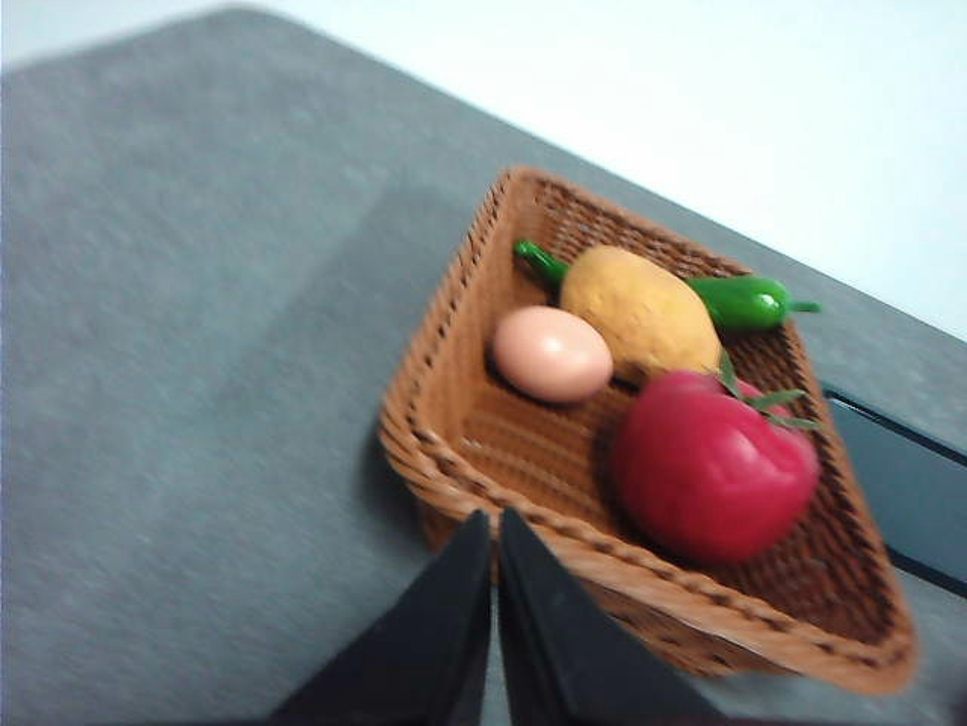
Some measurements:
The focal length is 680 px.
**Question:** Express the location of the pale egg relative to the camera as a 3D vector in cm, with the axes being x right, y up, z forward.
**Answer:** (2.6, 0.6, 31.0)

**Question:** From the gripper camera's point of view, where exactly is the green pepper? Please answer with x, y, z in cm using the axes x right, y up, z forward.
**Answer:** (14.0, 3.7, 39.5)

